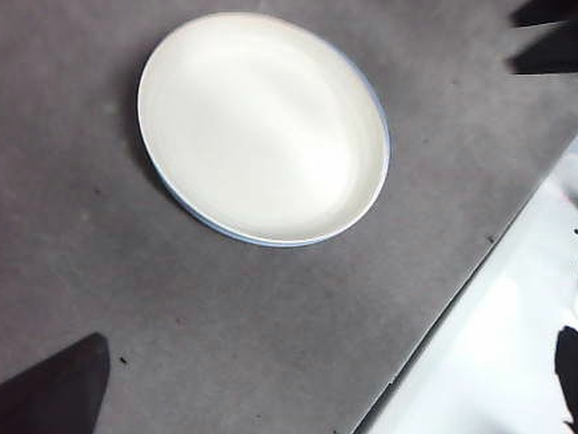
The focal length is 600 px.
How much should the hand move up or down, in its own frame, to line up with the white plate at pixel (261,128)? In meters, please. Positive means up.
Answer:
-0.047
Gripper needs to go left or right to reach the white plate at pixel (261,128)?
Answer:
left
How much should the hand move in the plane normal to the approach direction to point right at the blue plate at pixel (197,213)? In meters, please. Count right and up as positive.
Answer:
-0.102, -0.092
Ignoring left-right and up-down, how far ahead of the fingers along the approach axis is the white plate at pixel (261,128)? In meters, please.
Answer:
0.385
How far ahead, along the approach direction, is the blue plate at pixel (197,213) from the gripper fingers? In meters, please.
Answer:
0.306
